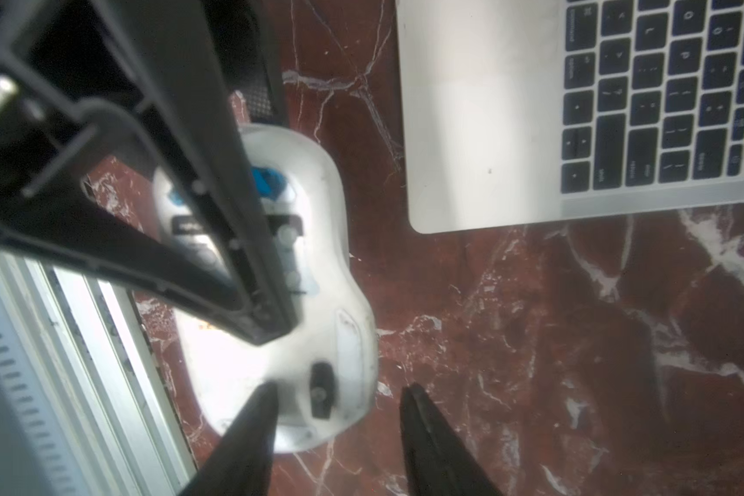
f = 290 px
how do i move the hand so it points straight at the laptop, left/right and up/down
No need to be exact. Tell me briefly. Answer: Adjust 0.14 metres to the right and 0.08 metres up.
